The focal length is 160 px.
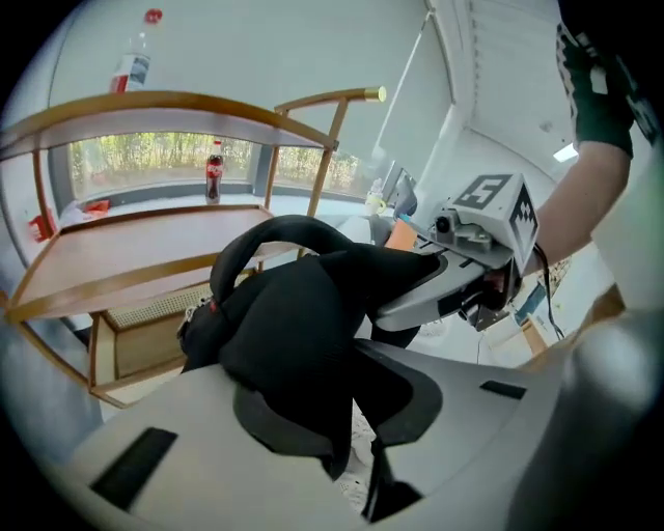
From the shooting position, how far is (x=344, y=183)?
1414 mm

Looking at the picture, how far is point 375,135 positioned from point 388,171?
0.869m

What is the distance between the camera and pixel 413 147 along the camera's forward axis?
5.304 ft

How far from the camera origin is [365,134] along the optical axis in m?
0.969

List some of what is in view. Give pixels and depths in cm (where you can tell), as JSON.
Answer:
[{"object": "black fabric backpack", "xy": [295, 322]}, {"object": "red cap", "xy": [154, 17]}, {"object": "red label", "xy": [215, 174], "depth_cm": 45.0}]

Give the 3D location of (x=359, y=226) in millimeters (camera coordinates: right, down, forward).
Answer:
(182, -225, 1024)

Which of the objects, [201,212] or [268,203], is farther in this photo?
[268,203]

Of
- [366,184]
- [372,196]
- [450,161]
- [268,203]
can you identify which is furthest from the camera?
[450,161]

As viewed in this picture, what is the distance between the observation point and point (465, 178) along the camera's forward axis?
272.4 cm

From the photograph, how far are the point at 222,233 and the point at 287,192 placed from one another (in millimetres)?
759

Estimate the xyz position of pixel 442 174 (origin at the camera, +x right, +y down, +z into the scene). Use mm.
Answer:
(2419, -1880, 2774)

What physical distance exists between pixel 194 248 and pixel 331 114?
96.5cm

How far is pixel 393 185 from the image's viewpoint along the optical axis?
1.959 metres

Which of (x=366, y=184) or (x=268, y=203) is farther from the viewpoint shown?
(x=366, y=184)

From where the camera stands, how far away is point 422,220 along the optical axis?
3.585 metres

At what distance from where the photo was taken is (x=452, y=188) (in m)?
2.962

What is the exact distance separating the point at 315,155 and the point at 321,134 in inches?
35.71

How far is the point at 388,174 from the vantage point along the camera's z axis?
5.958ft
